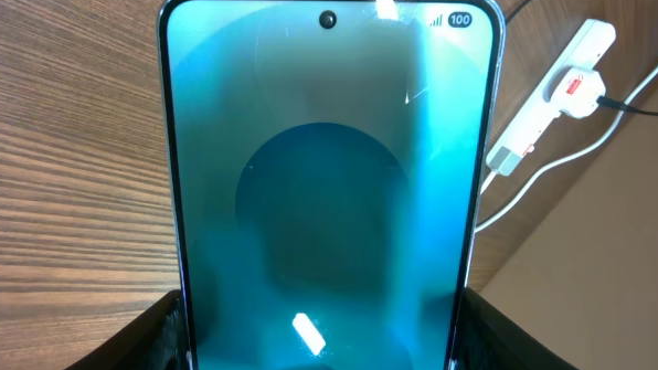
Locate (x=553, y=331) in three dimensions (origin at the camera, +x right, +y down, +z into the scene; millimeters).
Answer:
(470, 307, 753)

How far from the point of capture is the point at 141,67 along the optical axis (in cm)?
19.6

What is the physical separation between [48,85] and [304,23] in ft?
0.585

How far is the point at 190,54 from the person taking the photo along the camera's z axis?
2.69 inches

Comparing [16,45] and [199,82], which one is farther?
[16,45]

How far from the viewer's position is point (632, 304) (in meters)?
0.674

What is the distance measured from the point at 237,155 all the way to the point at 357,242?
0.105ft

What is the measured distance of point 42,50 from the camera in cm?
16.8

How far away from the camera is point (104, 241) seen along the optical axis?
0.244m

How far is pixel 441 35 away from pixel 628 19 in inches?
23.19

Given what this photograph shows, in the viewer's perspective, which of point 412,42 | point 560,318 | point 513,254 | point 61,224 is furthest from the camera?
point 513,254

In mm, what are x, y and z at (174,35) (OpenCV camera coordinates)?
(-30, -29, 68)

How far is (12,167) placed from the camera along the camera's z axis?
0.189m

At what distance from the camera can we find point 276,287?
8.2cm

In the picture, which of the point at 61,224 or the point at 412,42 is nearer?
the point at 412,42

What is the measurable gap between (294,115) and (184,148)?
24 mm

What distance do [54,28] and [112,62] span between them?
2.7cm

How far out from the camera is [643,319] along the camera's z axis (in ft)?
2.167

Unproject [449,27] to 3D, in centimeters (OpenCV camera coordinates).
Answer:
(2.3, -3.0, 6.9)

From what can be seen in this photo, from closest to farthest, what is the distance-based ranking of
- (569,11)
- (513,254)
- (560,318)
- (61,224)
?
(61,224) → (569,11) → (560,318) → (513,254)

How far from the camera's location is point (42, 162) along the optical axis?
19.6 cm

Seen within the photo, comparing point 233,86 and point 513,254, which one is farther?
point 513,254

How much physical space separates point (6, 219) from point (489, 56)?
25.9cm
